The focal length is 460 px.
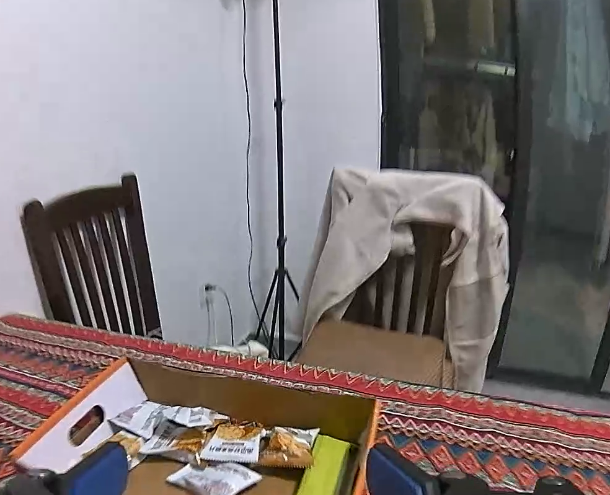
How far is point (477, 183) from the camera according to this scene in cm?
113.9

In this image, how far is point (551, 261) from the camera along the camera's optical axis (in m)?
1.955

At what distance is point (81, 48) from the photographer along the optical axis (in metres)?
0.997

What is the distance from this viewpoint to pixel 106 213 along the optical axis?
1122 millimetres

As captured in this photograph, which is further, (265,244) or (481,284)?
(265,244)

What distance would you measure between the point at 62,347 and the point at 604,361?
6.941ft

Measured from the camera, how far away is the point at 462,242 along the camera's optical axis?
45.23 inches

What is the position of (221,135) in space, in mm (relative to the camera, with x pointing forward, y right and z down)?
(1653, -297, -419)

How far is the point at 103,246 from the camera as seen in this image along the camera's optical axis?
1109 millimetres

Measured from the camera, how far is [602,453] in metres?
0.460

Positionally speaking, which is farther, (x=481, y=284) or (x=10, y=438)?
(x=481, y=284)

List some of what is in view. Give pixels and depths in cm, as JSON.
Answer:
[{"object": "patterned tablecloth", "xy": [527, 440], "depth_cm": 49.7}, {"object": "green bar", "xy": [319, 486], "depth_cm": 39.6}, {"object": "snack packets", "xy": [223, 443], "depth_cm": 46.1}]

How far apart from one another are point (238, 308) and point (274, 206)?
452 millimetres

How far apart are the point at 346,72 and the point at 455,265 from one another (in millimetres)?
959

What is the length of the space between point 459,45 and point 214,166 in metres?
1.158

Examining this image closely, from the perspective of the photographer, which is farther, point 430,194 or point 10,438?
point 430,194

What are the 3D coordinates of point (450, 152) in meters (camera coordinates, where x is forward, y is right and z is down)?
(1.910, 0.629, -0.431)

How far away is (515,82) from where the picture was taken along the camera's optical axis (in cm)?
169.2
